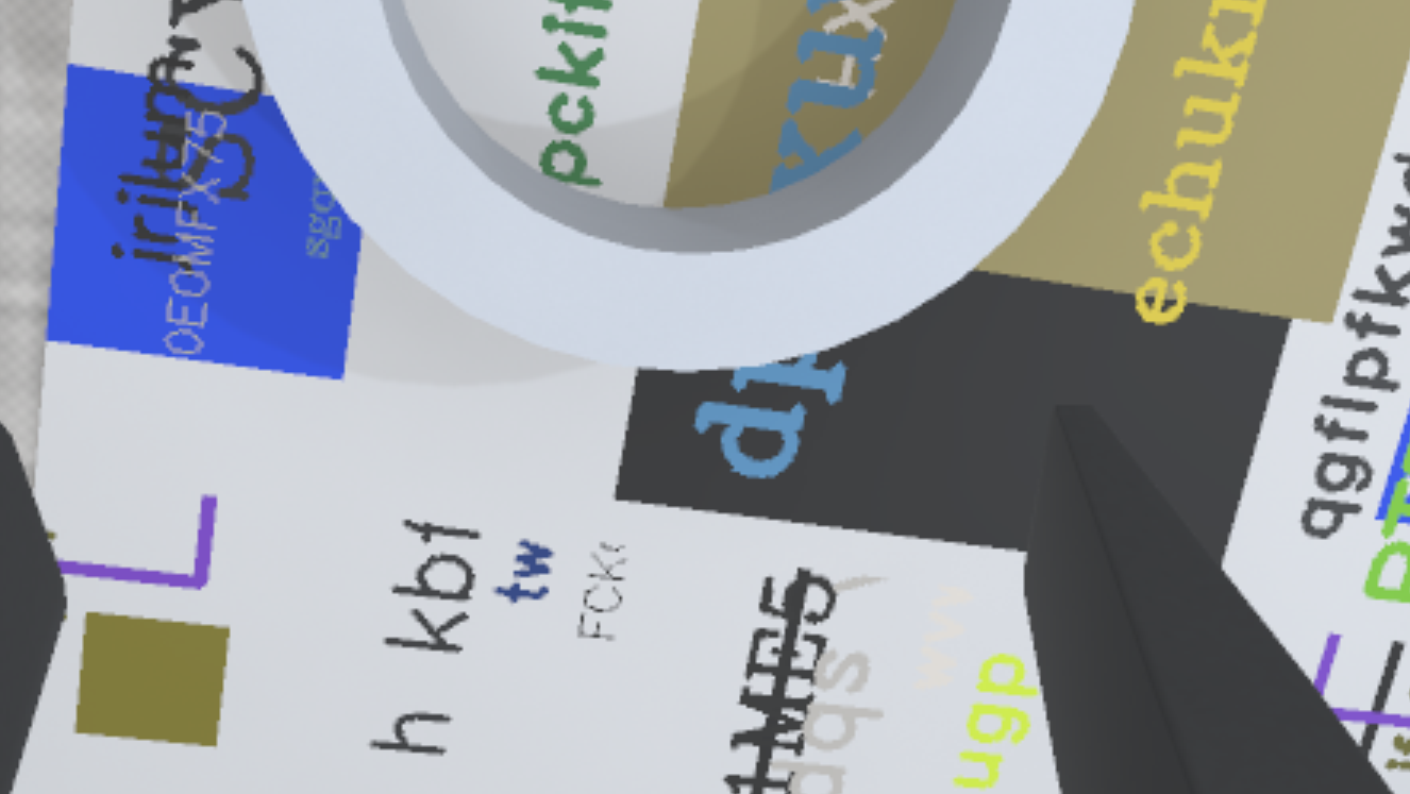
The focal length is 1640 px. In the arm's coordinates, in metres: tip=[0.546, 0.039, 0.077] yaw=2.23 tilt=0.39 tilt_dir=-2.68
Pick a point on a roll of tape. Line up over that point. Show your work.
Roll of tape: at (990, 55)
Going straight down, the gripper lands at: (539, 153)
Offset right in the picture: about 0.055 m
Offset up in the picture: about 0.016 m
Picture right, in the arm's axes = (cos(yaw), sin(yaw)) = (cos(2.23), sin(2.23)) = (-0.612, 0.790)
Picture up, in the arm's axes = (-sin(yaw), cos(yaw)) = (-0.790, -0.612)
Move = offset right * picture right + offset up * picture up = 0.055 * (-0.612, 0.790) + 0.016 * (-0.790, -0.612) = (-0.046, 0.034) m
New position = tip + move = (0.546, 0.039) + (-0.046, 0.034) = (0.500, 0.073) m
Distance to move = sqrt((-0.046)^2 + 0.034^2) = 0.057 m
Lined up to begin with (within 0.02 m)? 0.057 >= 0.02, so no
